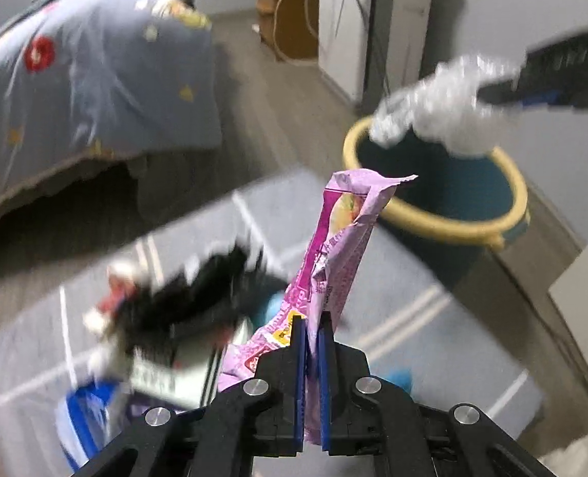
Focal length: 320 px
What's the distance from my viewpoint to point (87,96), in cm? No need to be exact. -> Around 44 cm
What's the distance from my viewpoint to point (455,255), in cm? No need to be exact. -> Around 35 cm
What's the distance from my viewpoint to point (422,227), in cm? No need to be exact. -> Around 30 cm
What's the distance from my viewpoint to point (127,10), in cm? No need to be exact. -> Around 40 cm
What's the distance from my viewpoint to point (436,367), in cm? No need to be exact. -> Around 24 cm
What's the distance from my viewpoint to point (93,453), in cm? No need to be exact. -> Around 15 cm
